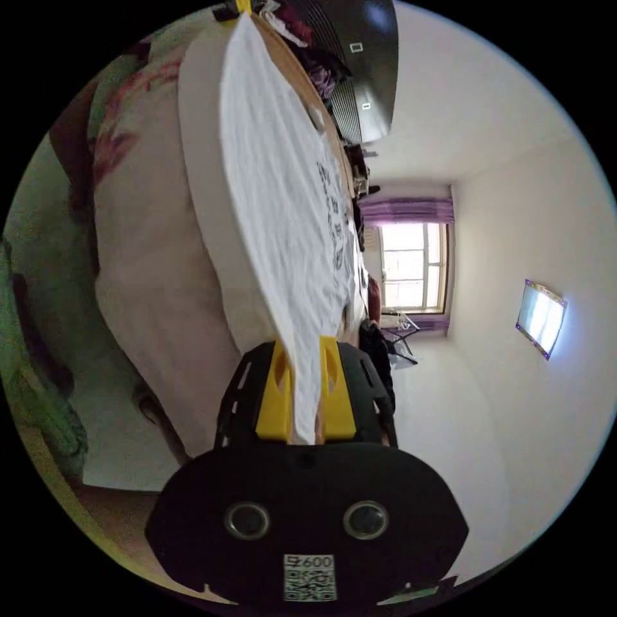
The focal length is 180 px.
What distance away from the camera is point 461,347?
4520 millimetres

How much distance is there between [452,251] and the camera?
15.207 feet

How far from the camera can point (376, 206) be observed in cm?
488.9

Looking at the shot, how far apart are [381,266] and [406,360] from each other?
3.396 meters

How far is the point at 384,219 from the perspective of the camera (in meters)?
4.998

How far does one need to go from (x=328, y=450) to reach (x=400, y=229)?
6595 millimetres

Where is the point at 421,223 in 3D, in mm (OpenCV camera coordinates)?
(3603, -2955, 4656)

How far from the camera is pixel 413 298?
594.2 cm

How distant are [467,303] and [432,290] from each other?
1.515 metres

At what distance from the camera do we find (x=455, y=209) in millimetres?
3897

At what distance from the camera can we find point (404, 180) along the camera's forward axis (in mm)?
4159

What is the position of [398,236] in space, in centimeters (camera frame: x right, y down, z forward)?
(297.5, -264.2, 526.9)

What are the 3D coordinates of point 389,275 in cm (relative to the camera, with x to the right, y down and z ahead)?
(283.0, -142.6, 586.8)

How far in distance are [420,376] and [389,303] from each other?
2.866 metres

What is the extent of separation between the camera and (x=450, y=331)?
5.265 m

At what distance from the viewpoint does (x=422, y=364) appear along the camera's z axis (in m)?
4.759

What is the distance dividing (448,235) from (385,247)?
2.210 metres
